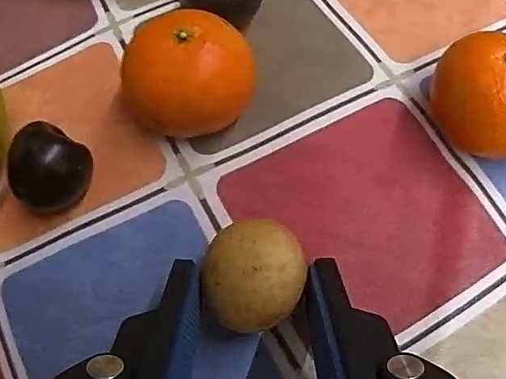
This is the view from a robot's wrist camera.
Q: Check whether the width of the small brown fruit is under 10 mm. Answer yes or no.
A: No.
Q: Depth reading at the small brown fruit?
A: It's 108 mm away.
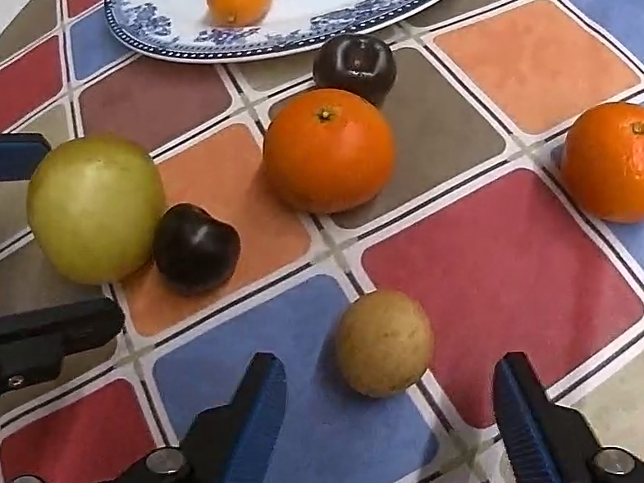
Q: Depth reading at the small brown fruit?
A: It's 123 mm away.
